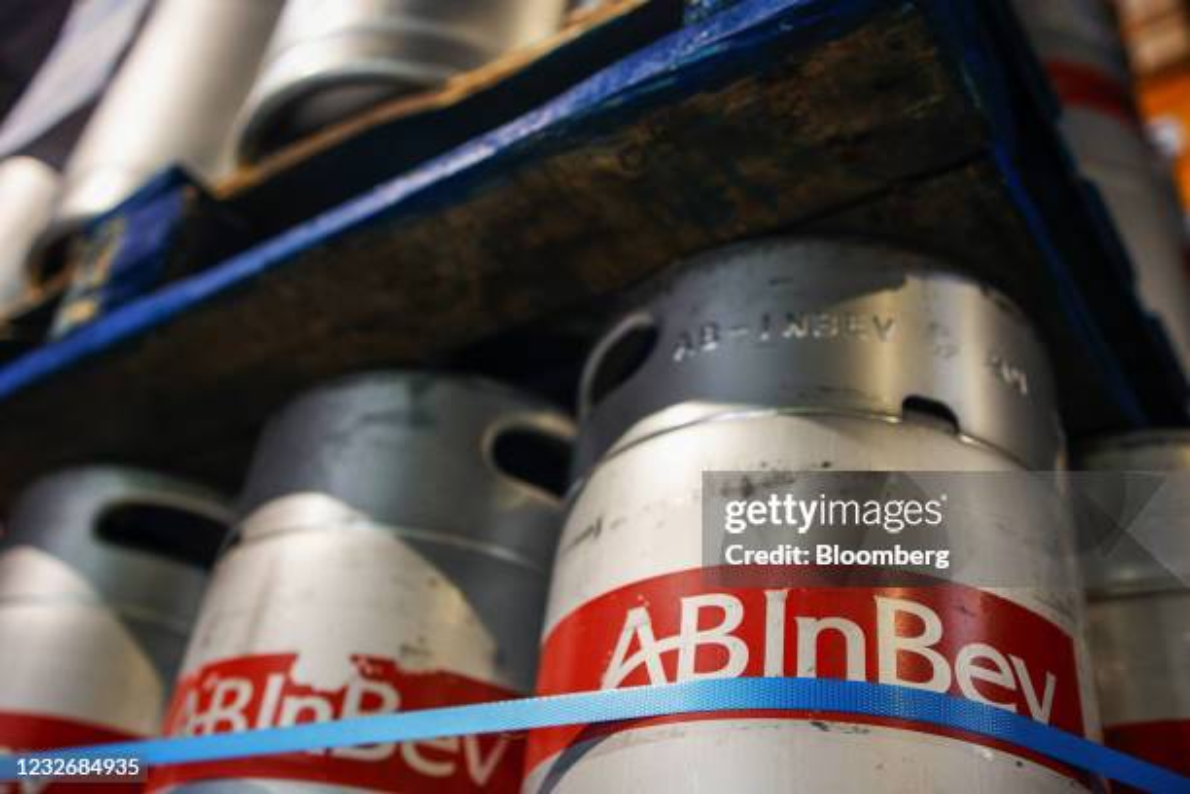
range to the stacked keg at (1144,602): 1.183 m
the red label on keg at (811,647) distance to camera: 1.016 m
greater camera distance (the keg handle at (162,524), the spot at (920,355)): the keg handle at (162,524)
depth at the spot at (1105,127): 1.913 m
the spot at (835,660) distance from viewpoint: 1.012 m
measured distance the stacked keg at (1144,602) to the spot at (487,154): 0.517 m
